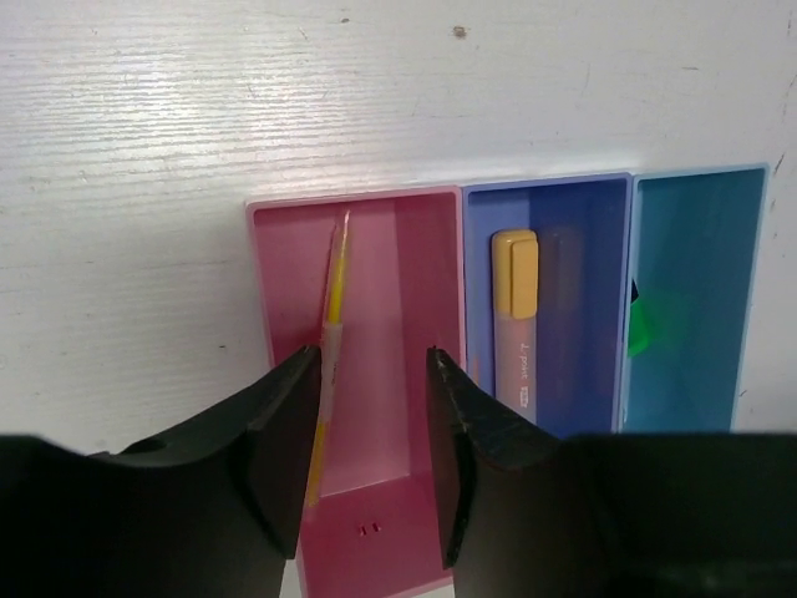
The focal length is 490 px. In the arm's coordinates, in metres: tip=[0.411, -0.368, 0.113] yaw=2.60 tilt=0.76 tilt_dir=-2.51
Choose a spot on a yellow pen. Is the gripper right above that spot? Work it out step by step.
Yellow pen: pixel (336, 280)
Spot straight below the gripper: (313, 302)
Offset right in the picture ≈ 0.011 m
Offset up in the picture ≈ 0.010 m
Picture right, in the arm's axes = (cos(yaw), sin(yaw)) = (cos(2.60), sin(2.60)) = (-0.857, 0.516)
Picture up, in the arm's axes = (-sin(yaw), cos(yaw)) = (-0.516, -0.857)
Move = offset right × picture right + offset up × picture up = 0.011 × (-0.857, 0.516) + 0.010 × (-0.516, -0.857) = (-0.015, -0.003) m
Goal = tip + move = (0.411, -0.368) + (-0.015, -0.003) = (0.396, -0.371) m
Distance to move = √((-0.015)² + (-0.003)²) = 0.015 m
Lined up (within 0.02 m)? 0.015 < 0.02, so yes
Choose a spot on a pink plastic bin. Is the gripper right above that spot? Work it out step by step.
Pink plastic bin: pixel (369, 545)
Spot straight below the gripper: (313, 302)
Offset right in the picture ≈ 0.015 m
Offset up in the picture ≈ -0.111 m
Picture right, in the arm's axes = (cos(yaw), sin(yaw)) = (cos(2.60), sin(2.60)) = (-0.857, 0.516)
Picture up, in the arm's axes = (-sin(yaw), cos(yaw)) = (-0.516, -0.857)
Move = offset right × picture right + offset up × picture up = 0.015 × (-0.857, 0.516) + (-0.111) × (-0.516, -0.857) = (0.044, 0.103) m
Goal = tip + move = (0.411, -0.368) + (0.044, 0.103) = (0.455, -0.265) m
Distance to move = √(0.044² + 0.103²) = 0.112 m
Lined up (within 0.02 m)? 0.112 ≥ 0.02, so no
